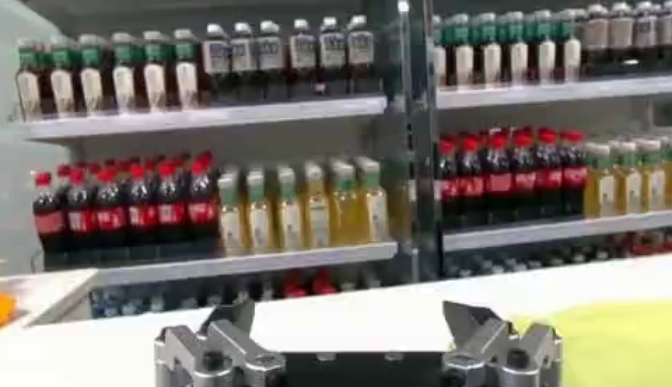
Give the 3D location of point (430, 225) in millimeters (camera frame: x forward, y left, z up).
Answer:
(1083, -219, -74)

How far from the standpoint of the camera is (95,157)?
4.506 feet

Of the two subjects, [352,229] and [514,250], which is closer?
[352,229]

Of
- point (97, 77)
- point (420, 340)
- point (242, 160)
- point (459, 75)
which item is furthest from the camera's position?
point (242, 160)

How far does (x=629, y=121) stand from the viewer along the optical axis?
1.616 meters

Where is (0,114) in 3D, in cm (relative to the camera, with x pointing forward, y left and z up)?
(106.7, 79.6, 18.7)

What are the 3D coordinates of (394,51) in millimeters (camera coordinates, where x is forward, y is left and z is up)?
(1081, -134, 330)

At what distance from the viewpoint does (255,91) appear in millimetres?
1149

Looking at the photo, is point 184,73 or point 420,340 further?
point 184,73

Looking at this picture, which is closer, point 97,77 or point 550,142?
point 97,77

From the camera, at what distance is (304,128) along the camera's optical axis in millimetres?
1413

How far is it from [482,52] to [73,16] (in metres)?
1.147

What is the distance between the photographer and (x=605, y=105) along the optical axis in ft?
5.199

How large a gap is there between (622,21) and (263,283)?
3.961ft

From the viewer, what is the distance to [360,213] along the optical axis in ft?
3.869

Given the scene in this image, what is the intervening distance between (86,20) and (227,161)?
1.891 feet

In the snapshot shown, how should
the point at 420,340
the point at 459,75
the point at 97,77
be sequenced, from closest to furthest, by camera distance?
the point at 420,340
the point at 97,77
the point at 459,75

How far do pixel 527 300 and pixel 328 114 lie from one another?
684mm

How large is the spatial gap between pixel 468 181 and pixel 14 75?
117.6 cm

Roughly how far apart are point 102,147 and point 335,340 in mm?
1153

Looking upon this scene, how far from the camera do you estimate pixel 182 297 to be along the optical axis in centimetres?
128.4

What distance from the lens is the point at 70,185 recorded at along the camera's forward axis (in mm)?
1084

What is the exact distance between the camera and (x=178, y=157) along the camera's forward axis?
1.295 metres
